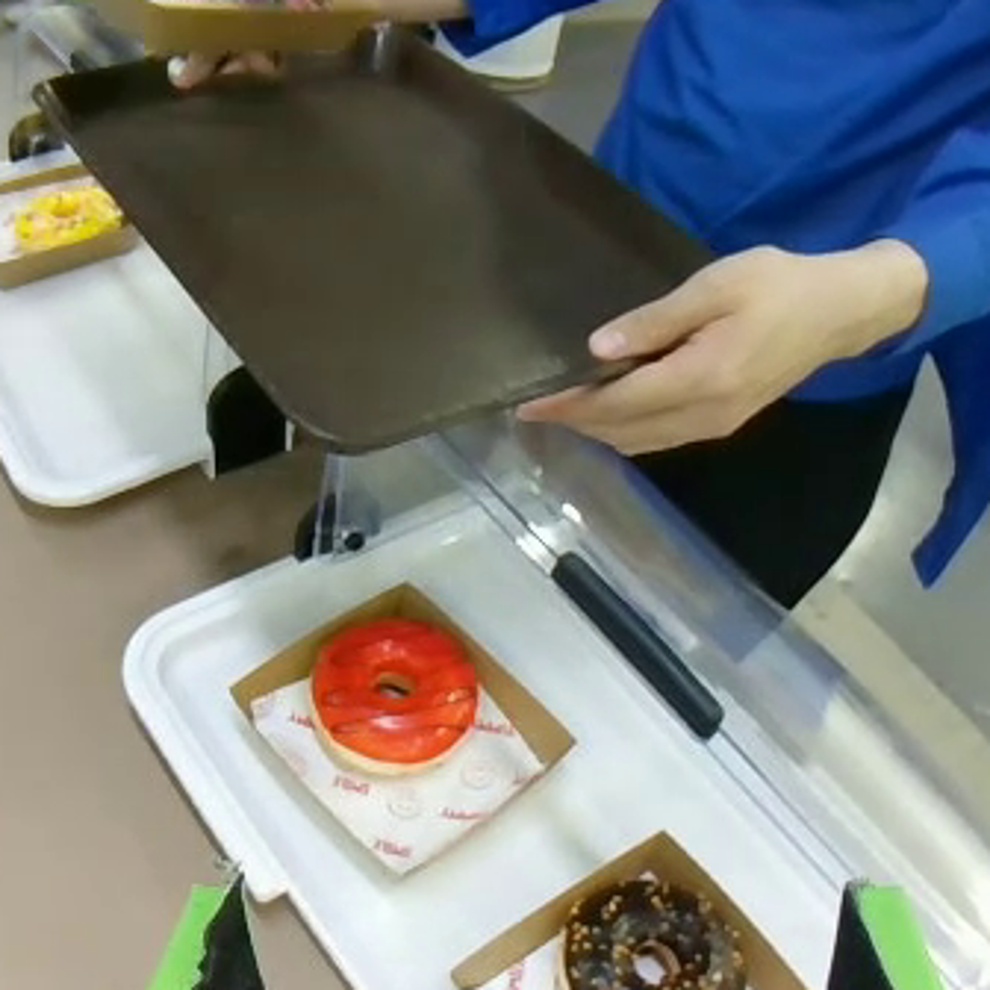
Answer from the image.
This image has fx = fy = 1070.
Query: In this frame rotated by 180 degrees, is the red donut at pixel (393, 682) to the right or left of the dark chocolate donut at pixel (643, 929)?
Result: Right
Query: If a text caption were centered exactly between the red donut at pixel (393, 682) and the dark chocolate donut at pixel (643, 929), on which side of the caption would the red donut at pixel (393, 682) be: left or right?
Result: Left
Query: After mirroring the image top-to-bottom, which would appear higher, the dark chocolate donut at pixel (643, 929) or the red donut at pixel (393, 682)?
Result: The dark chocolate donut
